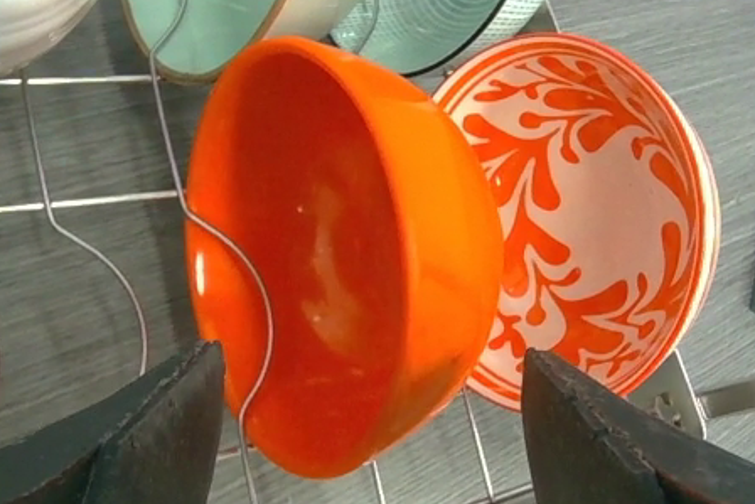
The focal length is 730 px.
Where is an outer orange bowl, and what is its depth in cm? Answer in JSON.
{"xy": [336, 181], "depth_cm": 20.7}
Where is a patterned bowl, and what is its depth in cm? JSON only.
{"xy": [580, 135], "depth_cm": 24.8}
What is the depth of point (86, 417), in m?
0.097
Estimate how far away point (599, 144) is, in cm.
24.5
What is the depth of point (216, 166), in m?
0.218
